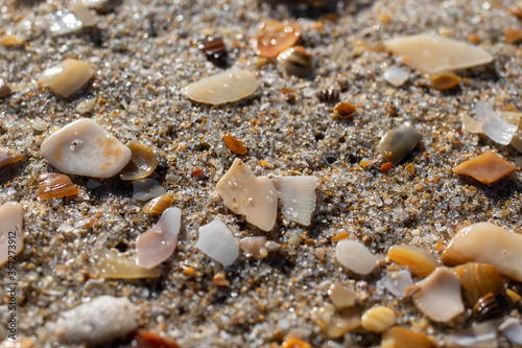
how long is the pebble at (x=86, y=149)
1.5 cm

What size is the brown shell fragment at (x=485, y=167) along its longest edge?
1.1 cm

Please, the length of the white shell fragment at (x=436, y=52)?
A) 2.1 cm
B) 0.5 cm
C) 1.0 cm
A

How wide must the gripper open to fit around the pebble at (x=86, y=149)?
0.9 cm

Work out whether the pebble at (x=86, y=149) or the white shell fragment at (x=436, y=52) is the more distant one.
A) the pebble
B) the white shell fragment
B

